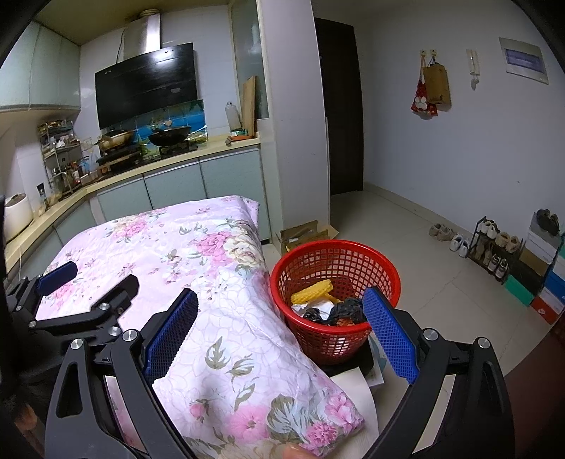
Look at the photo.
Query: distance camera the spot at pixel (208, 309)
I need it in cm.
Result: 26.2
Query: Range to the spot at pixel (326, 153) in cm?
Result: 116.2
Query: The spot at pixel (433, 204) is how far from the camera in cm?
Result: 162.7
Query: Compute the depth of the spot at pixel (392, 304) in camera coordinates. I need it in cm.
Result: 25.9
